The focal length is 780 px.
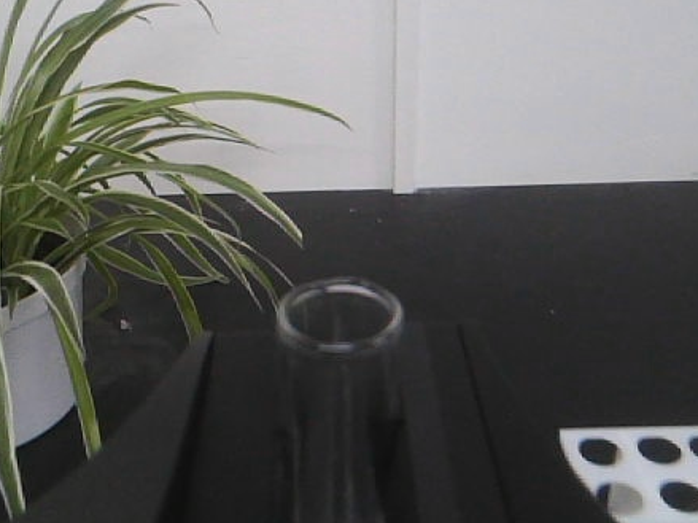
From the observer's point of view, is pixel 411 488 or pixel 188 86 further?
pixel 188 86

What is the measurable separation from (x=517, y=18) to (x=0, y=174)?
22.96 inches

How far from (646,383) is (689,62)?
0.44 m

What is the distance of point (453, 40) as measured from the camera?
2.875 feet

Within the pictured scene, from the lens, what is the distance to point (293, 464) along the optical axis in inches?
3.62

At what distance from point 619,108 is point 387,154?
0.28 meters

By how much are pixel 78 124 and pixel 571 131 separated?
2.000 ft

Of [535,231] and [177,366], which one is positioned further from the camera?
[535,231]

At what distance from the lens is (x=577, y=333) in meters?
0.70

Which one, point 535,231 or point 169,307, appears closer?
point 169,307

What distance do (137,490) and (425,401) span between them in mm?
34

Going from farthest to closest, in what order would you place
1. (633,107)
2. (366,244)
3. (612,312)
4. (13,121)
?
(633,107)
(366,244)
(612,312)
(13,121)

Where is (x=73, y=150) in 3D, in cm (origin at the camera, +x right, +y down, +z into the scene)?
(-18.9, -7.6, 53.4)

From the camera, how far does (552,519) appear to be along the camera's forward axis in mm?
76

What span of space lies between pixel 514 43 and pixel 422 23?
109mm

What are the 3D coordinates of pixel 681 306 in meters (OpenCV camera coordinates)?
(0.303, 0.040, 0.735)

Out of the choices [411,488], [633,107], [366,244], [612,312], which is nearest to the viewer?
[411,488]

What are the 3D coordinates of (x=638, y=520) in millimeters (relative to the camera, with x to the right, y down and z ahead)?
(144, 128, 412)

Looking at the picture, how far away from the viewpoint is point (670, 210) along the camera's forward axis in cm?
90.2

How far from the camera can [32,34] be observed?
84.8 cm

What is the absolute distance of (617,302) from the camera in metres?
0.74

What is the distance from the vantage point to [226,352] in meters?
0.11

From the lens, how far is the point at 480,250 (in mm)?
830
